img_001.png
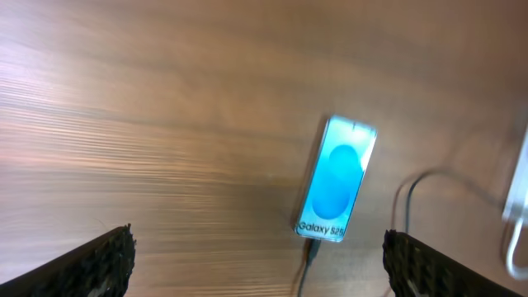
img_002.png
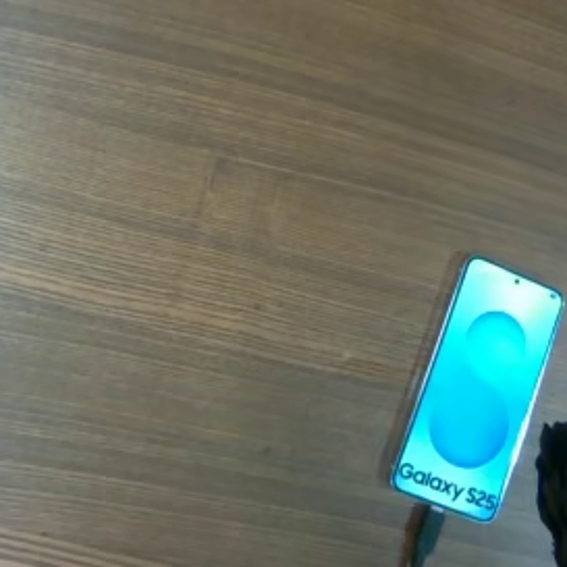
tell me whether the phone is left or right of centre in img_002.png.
right
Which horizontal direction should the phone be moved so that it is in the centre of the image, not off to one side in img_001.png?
left
